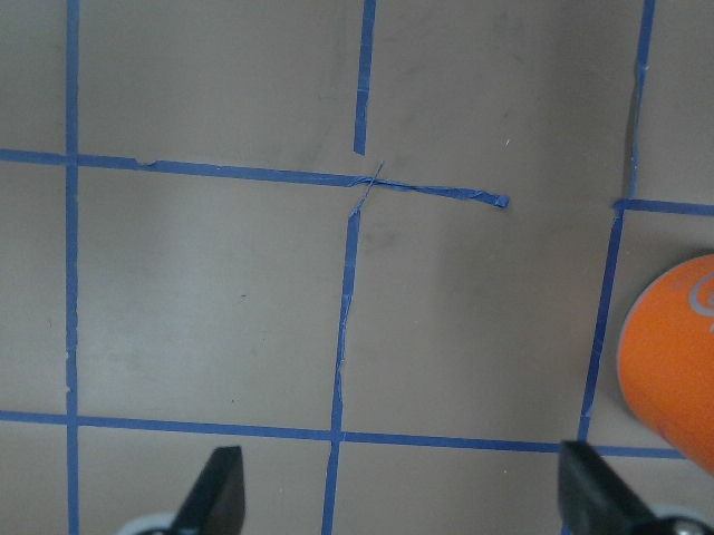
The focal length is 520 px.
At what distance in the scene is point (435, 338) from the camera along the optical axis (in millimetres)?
476

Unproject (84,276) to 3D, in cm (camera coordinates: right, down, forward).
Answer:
(-24.2, 0.7, 45.6)

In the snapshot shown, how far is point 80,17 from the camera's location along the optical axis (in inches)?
16.59

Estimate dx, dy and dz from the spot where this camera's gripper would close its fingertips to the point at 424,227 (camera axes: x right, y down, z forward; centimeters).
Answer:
(4.6, -9.4, 29.8)

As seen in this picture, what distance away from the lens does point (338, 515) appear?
502 mm

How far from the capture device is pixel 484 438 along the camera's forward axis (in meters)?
0.49

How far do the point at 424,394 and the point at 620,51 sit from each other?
34.6 cm

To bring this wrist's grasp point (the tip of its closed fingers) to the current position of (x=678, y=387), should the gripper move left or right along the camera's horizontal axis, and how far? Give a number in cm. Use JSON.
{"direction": "right", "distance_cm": 22.7}

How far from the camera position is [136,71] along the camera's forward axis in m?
0.43

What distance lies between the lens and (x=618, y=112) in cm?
44.8

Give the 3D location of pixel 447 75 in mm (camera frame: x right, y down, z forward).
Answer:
(76, -164, 438)

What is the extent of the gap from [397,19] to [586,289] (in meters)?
0.29

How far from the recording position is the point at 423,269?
0.47 m

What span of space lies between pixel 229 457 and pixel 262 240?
0.33 meters

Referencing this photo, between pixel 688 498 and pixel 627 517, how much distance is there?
0.52 m

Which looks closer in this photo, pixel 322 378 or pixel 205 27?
pixel 205 27

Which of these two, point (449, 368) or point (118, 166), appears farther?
point (449, 368)

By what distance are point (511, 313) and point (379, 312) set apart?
0.396ft

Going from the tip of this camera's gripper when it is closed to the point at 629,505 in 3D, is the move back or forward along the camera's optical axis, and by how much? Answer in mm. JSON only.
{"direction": "back", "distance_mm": 49}

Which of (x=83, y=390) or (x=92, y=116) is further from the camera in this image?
(x=83, y=390)

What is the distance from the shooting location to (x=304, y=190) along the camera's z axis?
450 mm

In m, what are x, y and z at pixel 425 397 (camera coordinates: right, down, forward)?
(0.063, 0.120, 0.485)

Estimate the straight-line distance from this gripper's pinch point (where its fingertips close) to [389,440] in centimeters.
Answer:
34.7

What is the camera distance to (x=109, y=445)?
48.2 cm

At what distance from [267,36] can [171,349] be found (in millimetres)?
285
